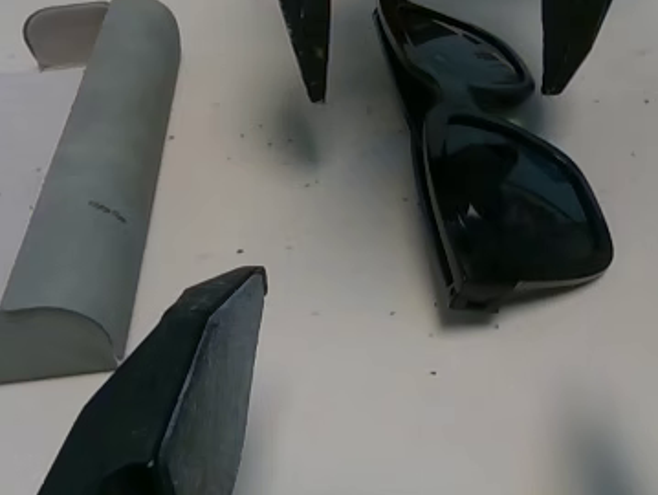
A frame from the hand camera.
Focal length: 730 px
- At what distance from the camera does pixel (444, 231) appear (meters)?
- It's 0.172 m away.
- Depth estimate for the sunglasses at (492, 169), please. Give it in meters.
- The camera is 0.184 m from the sunglasses at (492, 169).
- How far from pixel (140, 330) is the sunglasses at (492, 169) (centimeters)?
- Just about 9.8 cm.
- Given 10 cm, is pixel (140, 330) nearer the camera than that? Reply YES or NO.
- NO
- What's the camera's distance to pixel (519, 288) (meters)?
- 0.170 m.
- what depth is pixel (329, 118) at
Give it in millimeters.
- 239 mm or so.
